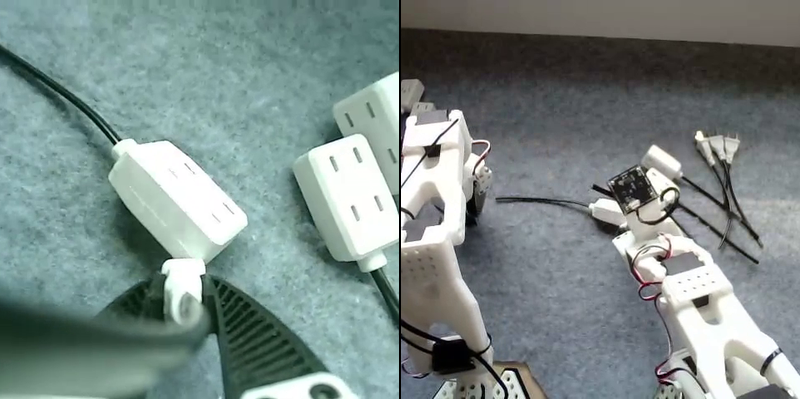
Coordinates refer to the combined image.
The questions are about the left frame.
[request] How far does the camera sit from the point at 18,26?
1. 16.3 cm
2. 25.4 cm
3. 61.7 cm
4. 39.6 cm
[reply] 1.
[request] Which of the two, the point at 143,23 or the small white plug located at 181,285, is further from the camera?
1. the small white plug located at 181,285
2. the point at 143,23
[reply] 2.
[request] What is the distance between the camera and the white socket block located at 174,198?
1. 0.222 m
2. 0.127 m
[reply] 2.
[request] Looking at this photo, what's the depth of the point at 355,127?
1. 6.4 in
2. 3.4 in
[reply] 1.
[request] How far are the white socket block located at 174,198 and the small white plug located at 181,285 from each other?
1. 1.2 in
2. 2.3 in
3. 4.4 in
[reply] 1.
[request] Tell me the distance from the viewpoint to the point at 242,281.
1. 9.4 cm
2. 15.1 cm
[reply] 2.
